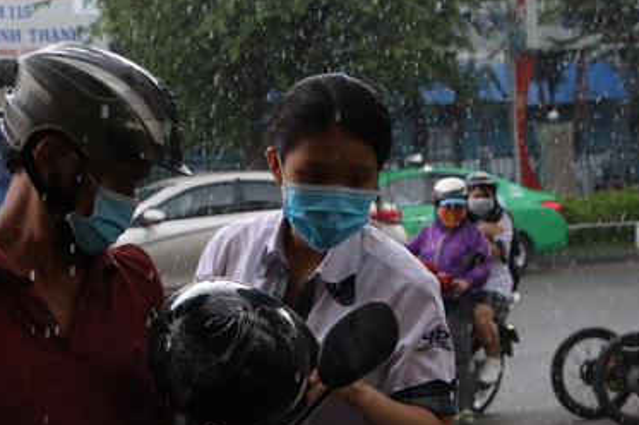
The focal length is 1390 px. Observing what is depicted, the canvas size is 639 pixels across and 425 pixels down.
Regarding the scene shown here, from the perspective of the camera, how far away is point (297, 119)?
255 cm

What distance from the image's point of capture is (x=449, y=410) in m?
2.44

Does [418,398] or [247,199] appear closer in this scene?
[418,398]

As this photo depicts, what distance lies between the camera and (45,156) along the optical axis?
198 cm

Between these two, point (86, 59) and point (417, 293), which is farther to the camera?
point (417, 293)

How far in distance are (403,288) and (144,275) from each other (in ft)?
1.69

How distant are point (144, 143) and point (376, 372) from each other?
2.47ft

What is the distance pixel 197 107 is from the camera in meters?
21.1

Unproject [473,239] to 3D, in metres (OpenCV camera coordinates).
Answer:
(0.97, 0.17, 8.82)

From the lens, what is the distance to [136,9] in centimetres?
2036

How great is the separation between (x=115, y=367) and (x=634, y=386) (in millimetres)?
6838

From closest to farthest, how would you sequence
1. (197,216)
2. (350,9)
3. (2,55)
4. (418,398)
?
(418,398) → (197,216) → (350,9) → (2,55)

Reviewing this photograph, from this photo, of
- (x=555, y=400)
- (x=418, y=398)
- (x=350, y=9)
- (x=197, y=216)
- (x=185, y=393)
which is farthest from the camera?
(x=350, y=9)

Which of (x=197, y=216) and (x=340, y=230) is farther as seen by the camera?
(x=197, y=216)

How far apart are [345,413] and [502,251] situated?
7.07 metres

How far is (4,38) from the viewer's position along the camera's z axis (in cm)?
2509

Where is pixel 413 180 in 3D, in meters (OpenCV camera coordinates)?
(1.28, -0.43, 19.02)

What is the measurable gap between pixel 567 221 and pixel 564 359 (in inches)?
591

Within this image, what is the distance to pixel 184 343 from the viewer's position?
1.82 meters

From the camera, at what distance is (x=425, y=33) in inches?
794

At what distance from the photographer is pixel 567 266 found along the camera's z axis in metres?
21.1

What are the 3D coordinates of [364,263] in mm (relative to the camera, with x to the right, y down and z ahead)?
(82, 93, 2556)

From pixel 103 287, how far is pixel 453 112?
102ft
